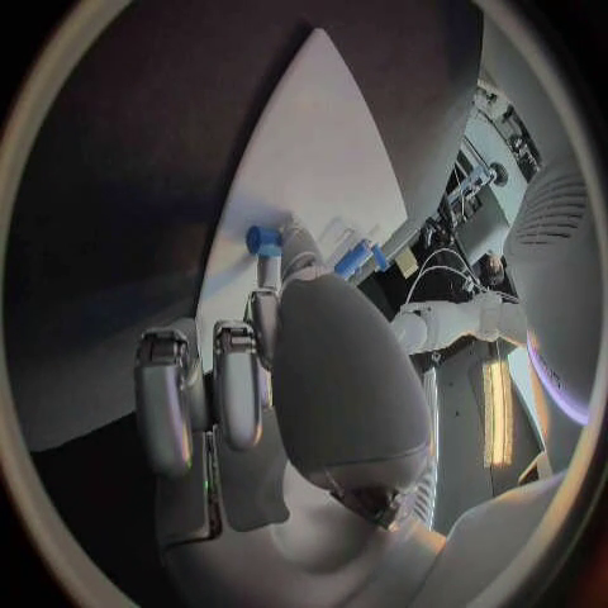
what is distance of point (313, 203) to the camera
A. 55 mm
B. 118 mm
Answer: B
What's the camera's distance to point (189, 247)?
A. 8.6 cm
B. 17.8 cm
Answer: A
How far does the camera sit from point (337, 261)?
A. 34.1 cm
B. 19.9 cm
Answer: B
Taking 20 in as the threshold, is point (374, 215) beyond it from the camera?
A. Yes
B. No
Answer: B
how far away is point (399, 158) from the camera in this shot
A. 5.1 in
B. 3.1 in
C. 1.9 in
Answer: A
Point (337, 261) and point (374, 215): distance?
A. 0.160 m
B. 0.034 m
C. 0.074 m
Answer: C
